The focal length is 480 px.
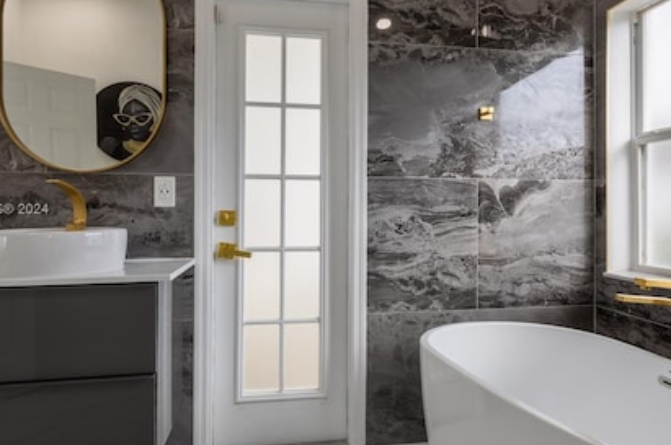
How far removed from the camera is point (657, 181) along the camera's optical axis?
6.62ft

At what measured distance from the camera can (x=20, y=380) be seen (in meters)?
1.49

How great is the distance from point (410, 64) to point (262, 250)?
1.05 metres

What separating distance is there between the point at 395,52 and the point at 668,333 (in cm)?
160

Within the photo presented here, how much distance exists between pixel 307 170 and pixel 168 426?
1.13 metres

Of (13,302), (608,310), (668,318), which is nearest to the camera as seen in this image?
(13,302)

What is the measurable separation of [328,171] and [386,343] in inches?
31.4

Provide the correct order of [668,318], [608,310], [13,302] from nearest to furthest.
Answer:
[13,302] < [668,318] < [608,310]

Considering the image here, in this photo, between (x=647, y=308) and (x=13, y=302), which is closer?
(x=13, y=302)

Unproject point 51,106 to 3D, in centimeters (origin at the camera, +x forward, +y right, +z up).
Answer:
(189, -109, 45)

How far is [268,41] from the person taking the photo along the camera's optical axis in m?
2.08

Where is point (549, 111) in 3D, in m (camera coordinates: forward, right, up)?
(2.18, 1.02, 0.53)

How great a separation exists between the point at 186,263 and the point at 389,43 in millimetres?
1264

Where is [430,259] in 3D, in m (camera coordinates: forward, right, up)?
(2.11, 0.43, -0.17)

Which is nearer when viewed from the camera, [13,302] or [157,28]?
[13,302]

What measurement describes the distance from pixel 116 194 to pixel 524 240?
1.78 metres

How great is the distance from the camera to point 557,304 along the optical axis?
87.2 inches

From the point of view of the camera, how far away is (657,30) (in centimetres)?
200

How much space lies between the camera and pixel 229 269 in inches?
82.3

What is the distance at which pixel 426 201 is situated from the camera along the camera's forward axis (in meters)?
2.10

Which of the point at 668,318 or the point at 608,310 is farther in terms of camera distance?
the point at 608,310

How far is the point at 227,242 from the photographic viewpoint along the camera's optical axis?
2.08 meters

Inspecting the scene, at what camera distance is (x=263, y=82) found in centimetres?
208
